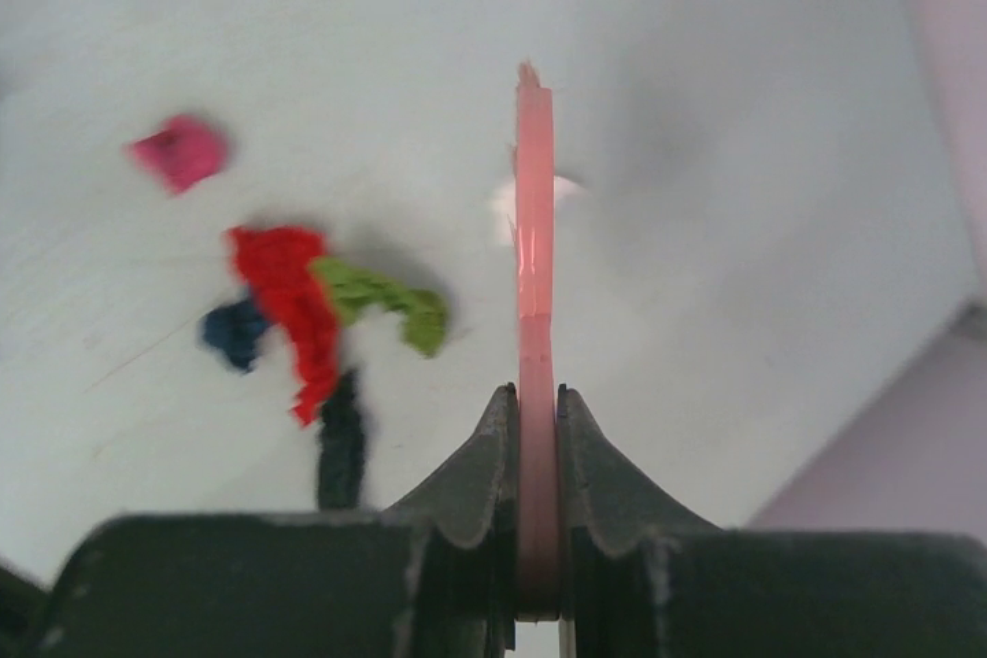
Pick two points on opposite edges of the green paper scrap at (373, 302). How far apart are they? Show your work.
Actual span ≈ 7.6 cm
Opposite edges: (318, 281), (444, 329)
Apparent span = sqrt((444 - 318)^2 + (329 - 281)^2) = 135 px
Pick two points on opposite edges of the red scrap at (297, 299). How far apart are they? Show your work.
Actual span ≈ 9.7 cm
Opposite edges: (268, 228), (334, 388)
Apparent span = sqrt((334 - 268)^2 + (388 - 228)^2) = 173 px
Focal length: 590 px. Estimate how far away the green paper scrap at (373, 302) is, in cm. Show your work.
Distance = focal length * actual span / apparent span = 590 * 7.6 / 135 = 33.2 cm
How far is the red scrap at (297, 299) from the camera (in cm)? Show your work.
Distance = focal length * actual span / apparent span = 590 * 9.7 / 173 = 33.1 cm
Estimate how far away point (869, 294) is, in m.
0.53
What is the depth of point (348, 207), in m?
0.34
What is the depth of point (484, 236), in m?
0.38
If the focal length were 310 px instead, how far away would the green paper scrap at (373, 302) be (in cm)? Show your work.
Distance = focal length * actual span / apparent span = 310 * 7.6 / 135 = 17.5 cm
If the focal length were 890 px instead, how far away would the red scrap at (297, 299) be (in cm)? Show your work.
Distance = focal length * actual span / apparent span = 890 * 9.7 / 173 = 49.9 cm
